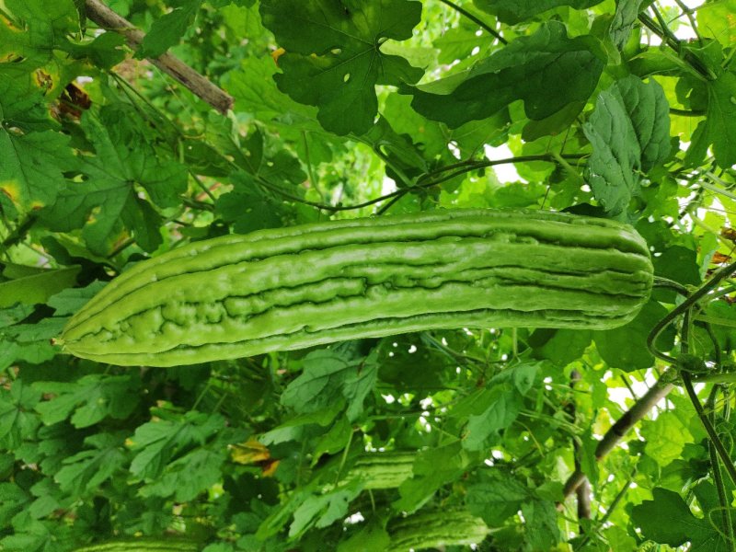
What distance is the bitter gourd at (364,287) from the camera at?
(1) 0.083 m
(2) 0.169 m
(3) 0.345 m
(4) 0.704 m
(3) 0.345 m
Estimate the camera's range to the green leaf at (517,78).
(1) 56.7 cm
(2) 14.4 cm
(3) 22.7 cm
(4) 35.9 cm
(4) 35.9 cm
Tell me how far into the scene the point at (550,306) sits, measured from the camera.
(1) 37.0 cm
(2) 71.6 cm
(1) 37.0 cm
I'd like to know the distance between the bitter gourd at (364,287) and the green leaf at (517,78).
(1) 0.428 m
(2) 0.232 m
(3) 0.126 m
(3) 0.126 m
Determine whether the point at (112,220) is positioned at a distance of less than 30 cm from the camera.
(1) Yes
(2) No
(2) No
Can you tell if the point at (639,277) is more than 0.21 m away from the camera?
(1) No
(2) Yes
(2) Yes
